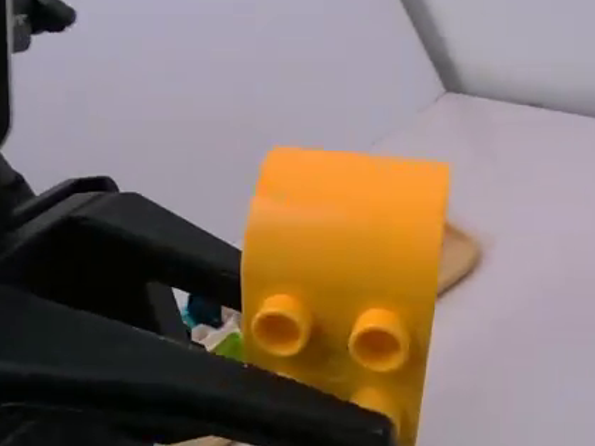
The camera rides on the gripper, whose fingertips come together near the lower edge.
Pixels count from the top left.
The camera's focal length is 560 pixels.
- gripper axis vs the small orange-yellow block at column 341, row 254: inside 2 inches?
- Yes.
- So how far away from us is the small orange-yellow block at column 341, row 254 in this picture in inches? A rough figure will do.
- Depth: 3 inches.
